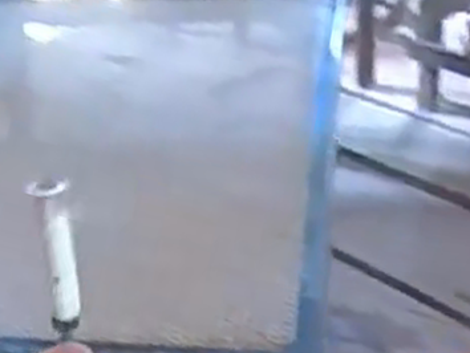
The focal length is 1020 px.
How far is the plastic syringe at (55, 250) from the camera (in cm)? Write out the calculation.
Edge pixels: (47, 179), (62, 340)
Actual size ≈ 10.7 cm
Size in the image = √((62 − 47)² + (340 − 179)²) = 162 px
Distance from the camera = focal length × actual size / size in the image = 1020 × 10.7 / 162 = 67.4 cm
